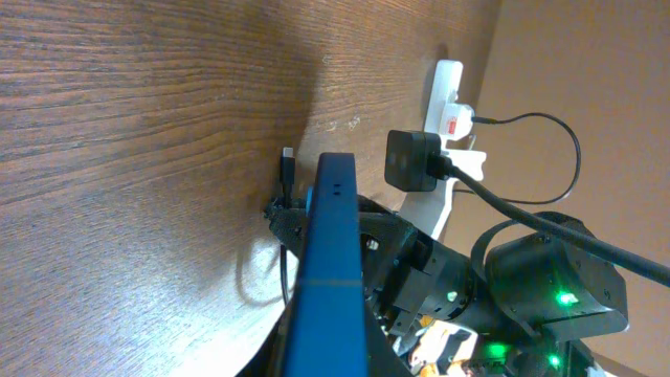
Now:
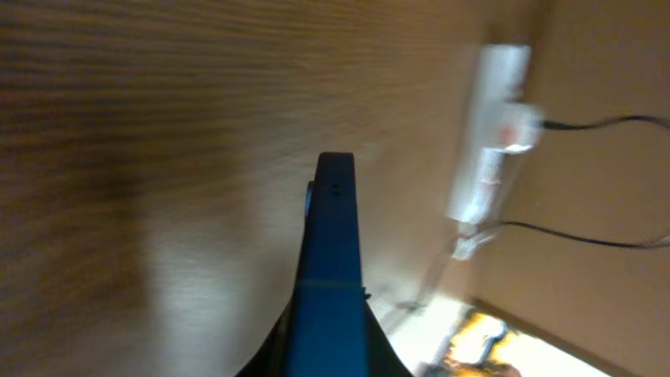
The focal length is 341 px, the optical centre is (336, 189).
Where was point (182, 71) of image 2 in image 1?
[272, 61]
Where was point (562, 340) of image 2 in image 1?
hidden
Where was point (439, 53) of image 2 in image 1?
[402, 63]
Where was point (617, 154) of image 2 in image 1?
[545, 154]
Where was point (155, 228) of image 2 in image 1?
[252, 141]
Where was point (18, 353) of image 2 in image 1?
[199, 189]
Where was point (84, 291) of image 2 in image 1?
[223, 166]
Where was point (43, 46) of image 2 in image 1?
[230, 45]
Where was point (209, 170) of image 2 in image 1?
[277, 115]
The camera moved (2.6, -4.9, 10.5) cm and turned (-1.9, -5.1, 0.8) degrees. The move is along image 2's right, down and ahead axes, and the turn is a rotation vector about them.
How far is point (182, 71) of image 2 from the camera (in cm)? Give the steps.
In image 1: (272, 61)
Lens distortion: small
Corrected for the turn = (272, 61) rotated by (1.9, 5.1, -0.8) degrees = (301, 50)
Shift in x = 301 − 182 = 119 px
Pixels from centre = 301 − 336 = -35 px
Depth = (focal length × move right − pixels from centre × move ahead) ÷ shift = (341 × 2.6 − (-35) × 10.5) ÷ 119 = (886.6 − (-367.5)) ÷ 119 = 1254.1 ÷ 119 = 10.5 cm
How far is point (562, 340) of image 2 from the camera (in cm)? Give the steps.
In image 1: hidden, so can't triangulate
Depth ≈ 81.0 cm
